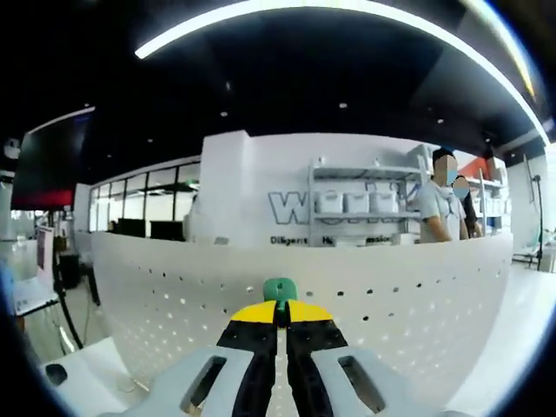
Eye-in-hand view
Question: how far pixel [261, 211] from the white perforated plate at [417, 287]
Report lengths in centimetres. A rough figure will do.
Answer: 262cm.

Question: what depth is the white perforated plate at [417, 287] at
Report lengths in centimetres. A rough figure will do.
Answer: 12cm.

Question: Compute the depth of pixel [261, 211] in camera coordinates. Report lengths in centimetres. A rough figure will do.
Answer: 271cm.

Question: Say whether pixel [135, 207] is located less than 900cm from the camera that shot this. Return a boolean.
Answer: True

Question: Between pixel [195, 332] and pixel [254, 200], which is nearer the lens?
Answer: Pixel [195, 332].

